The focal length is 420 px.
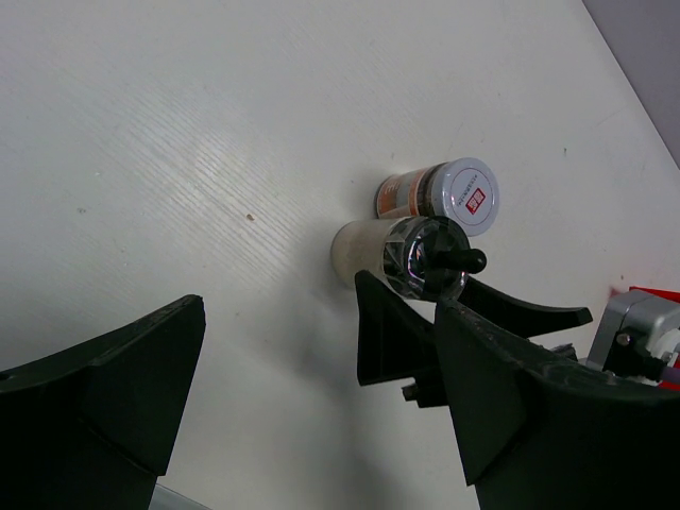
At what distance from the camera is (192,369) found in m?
0.138

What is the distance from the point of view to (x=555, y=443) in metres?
0.070

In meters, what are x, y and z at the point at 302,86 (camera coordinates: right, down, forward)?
(-0.025, -0.148, 0.357)

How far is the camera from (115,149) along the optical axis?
0.295 m

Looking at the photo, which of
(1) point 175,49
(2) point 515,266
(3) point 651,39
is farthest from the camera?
(3) point 651,39

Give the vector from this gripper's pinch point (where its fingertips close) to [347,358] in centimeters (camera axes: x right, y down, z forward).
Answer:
(2.0, 7.5, 23.4)

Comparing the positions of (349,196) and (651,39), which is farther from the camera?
(651,39)

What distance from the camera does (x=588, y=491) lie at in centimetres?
6.5

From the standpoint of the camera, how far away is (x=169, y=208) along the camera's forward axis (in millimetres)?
312

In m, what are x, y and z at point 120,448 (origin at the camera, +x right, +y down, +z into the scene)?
(-0.047, 0.042, 0.091)

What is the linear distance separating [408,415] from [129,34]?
40.6cm

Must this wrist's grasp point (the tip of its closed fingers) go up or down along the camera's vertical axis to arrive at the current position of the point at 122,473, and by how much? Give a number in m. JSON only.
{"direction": "down", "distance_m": 0.031}

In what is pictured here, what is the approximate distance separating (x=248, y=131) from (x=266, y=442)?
0.849 ft

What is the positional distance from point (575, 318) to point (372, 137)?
22.8cm

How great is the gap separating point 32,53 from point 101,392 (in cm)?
29.1

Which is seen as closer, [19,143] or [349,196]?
[19,143]

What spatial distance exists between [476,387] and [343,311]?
0.901ft

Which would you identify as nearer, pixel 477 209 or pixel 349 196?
pixel 477 209

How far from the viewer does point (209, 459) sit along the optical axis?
33.0 cm

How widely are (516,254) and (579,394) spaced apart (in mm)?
451

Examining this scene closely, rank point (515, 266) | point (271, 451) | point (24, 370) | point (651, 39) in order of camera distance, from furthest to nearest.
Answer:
point (651, 39) > point (515, 266) > point (271, 451) > point (24, 370)

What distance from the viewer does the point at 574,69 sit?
0.518 metres

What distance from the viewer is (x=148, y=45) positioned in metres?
0.303

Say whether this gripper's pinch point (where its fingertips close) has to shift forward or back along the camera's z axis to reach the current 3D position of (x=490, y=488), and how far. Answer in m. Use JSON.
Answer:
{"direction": "back", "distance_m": 0.052}

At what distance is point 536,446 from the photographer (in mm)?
76

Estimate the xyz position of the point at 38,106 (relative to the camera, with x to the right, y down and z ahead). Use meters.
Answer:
(-0.195, -0.101, 0.274)

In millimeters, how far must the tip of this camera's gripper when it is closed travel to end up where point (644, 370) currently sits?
155
